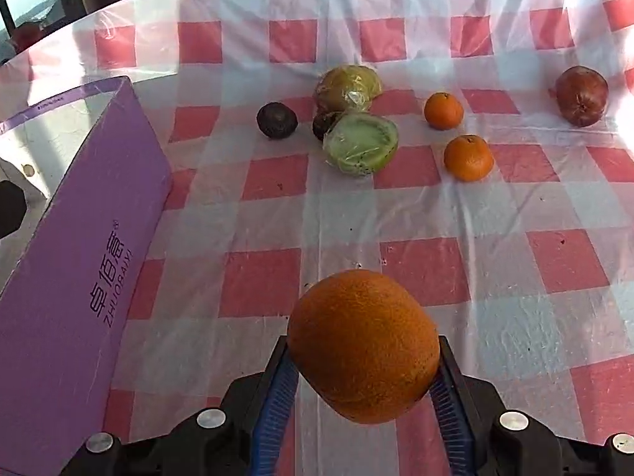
Q1. What's the distance to the dark red apple at column 582, row 88 from the camera position in millimetres? A rough figure will do. Tell me briefly.
A1. Looks like 321 mm.

Q2. How far is the green fruit at column 360, row 144 from where the picture was taken in millimetres? A rough figure will do. Answer in a sentence.
A2. The depth is 300 mm.

Q3. need width of the orange at column 360, row 341
(in millimetres) A rough figure will do. Tell me briefly.
A3. Just about 42 mm.

Q4. is the green fruit at column 360, row 144 thinner than 26 mm across
(Y/N)
A4. N

Q5. Distance, the dark red apple at column 582, row 88 to the orange at column 360, row 341 in millimetres? A rough figure will do. Answer in a sentence.
A5. It comes to 376 mm.

